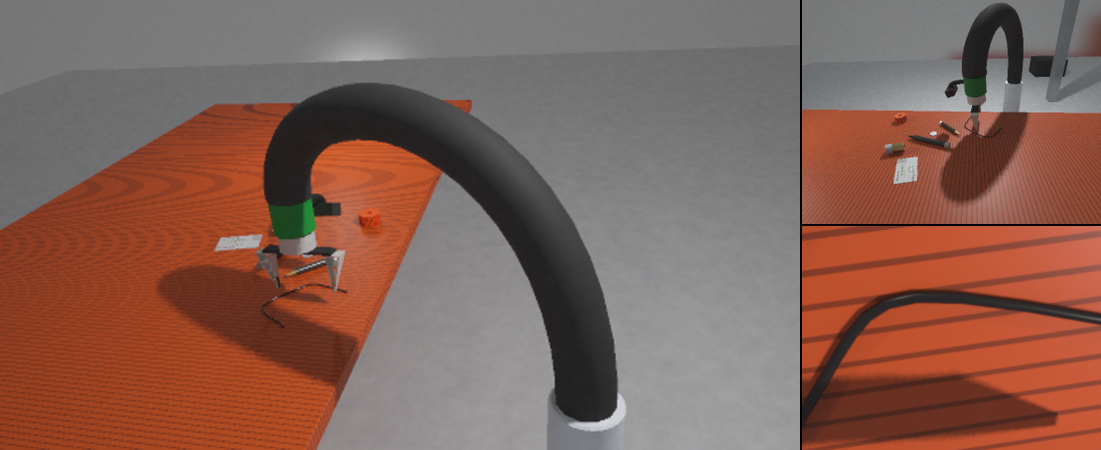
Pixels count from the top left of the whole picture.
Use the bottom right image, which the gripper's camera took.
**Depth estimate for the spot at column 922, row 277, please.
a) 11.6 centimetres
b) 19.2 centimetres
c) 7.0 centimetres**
a

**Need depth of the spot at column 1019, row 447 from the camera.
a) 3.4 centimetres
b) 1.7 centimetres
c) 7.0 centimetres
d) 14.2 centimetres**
d

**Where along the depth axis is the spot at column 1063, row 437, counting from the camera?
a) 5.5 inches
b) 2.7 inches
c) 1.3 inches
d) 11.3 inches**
a

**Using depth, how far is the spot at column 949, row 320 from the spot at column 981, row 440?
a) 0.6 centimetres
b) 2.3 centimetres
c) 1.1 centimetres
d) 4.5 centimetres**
d

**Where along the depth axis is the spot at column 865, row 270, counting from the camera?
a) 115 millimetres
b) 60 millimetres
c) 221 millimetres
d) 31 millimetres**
a

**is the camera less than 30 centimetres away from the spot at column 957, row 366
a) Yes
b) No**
a

